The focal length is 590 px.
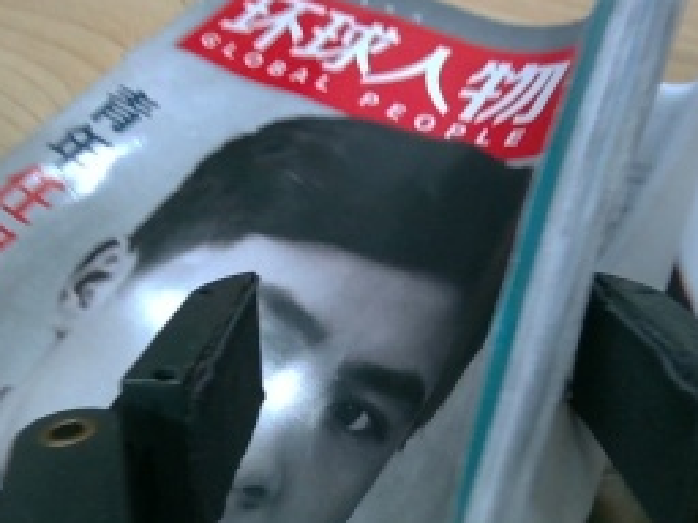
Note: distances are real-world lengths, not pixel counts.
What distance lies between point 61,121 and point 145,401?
0.15 m

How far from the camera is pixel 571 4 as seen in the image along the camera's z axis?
0.692 ft

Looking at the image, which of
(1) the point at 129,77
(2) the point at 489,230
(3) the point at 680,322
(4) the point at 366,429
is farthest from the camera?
(1) the point at 129,77

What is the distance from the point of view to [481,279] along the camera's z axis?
5.66 inches

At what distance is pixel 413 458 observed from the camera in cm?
12.1

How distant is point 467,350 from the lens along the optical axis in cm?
13.4

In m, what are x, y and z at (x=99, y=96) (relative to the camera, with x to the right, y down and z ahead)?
(-0.080, -0.053, 0.195)

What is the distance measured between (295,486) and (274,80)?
0.424 feet

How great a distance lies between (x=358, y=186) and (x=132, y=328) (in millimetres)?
69

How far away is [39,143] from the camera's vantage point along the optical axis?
0.19 m

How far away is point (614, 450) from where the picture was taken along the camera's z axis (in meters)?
0.08

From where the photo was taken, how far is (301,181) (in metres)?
0.17

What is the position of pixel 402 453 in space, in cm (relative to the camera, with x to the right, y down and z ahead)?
(1.1, 4.0, 12.2)

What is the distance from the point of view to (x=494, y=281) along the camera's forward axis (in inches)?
5.63

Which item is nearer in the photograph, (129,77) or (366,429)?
(366,429)

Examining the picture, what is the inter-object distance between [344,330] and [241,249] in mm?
36

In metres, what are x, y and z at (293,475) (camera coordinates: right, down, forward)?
(-0.011, 0.043, 0.119)

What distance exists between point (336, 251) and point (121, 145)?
3.13 inches

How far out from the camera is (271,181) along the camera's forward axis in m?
0.17

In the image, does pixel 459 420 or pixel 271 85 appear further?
pixel 271 85

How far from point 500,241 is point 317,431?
66mm

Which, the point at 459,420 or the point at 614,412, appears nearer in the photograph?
the point at 614,412

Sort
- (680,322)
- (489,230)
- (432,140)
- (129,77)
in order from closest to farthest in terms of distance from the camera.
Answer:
(680,322) < (489,230) < (432,140) < (129,77)
